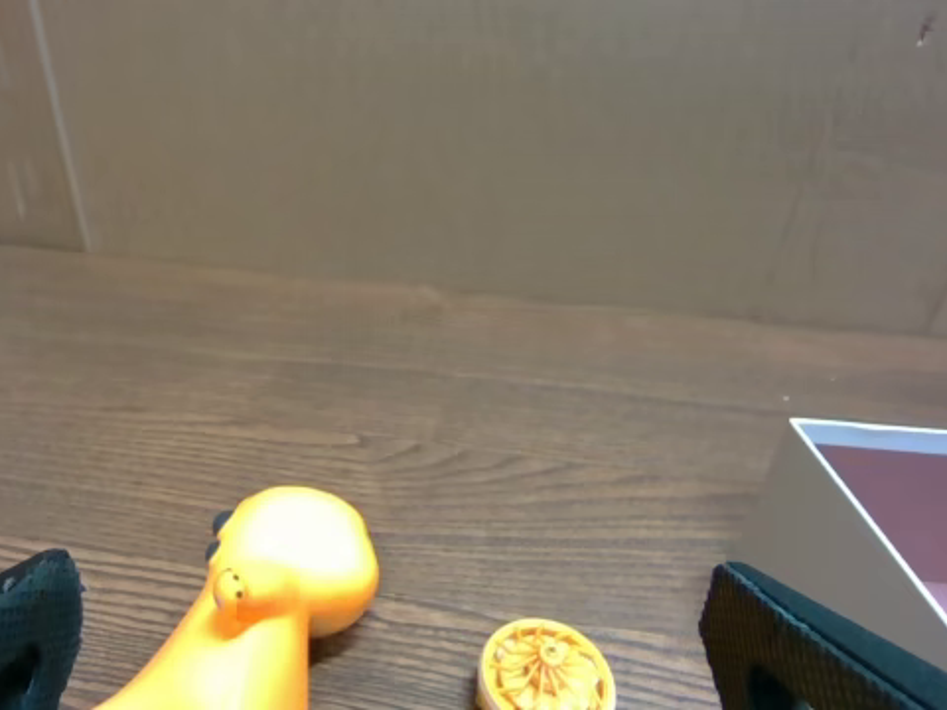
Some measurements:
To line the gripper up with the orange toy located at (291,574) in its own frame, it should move 0.038 m left and 0.102 m down.
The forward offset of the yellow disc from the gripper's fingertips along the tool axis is 0.098 m.
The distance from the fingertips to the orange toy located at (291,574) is 0.150 m.
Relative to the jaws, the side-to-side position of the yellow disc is 0.056 m right.
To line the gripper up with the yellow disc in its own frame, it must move 0.144 m down.
